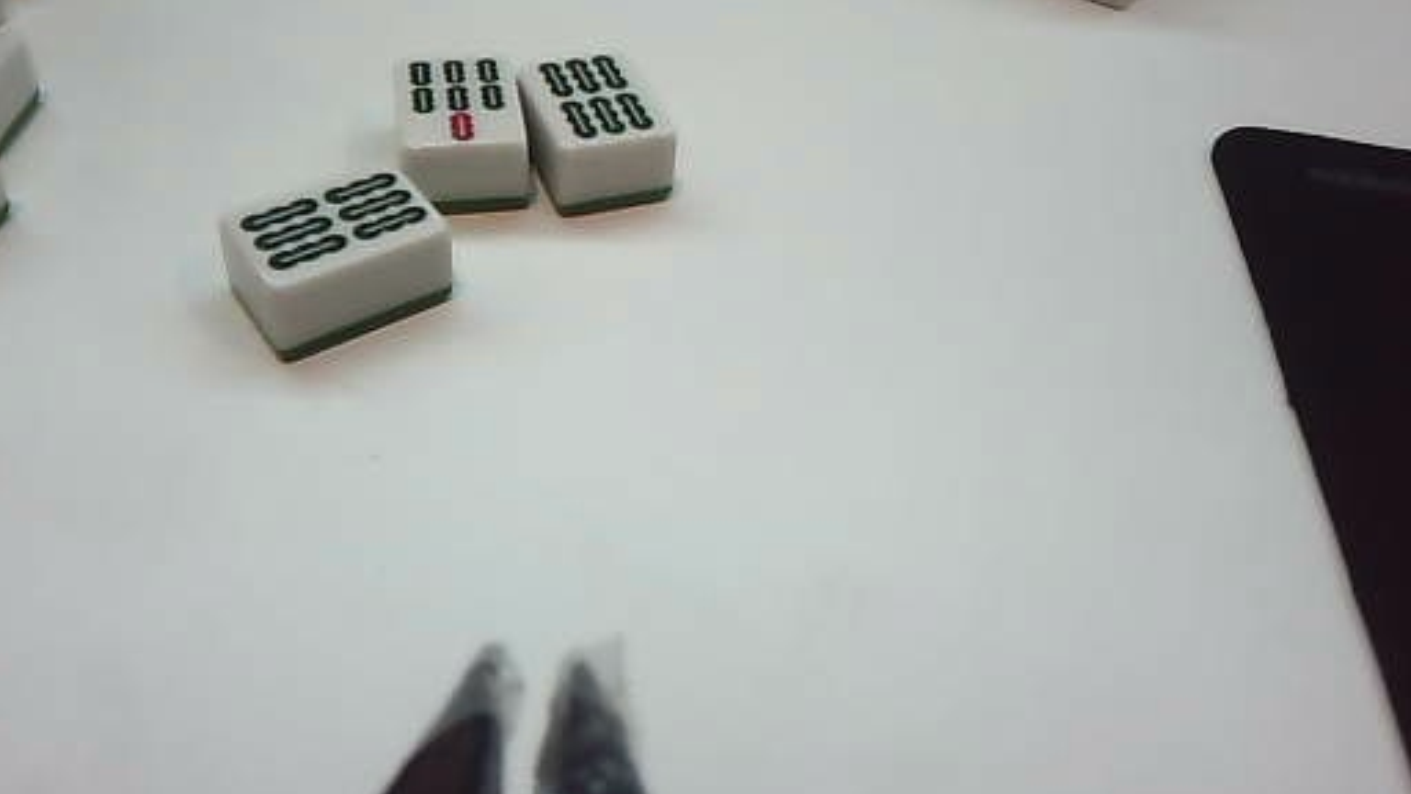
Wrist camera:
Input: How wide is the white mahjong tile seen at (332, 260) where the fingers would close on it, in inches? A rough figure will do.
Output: 2 in
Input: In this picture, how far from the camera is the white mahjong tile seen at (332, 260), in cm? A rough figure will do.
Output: 28 cm
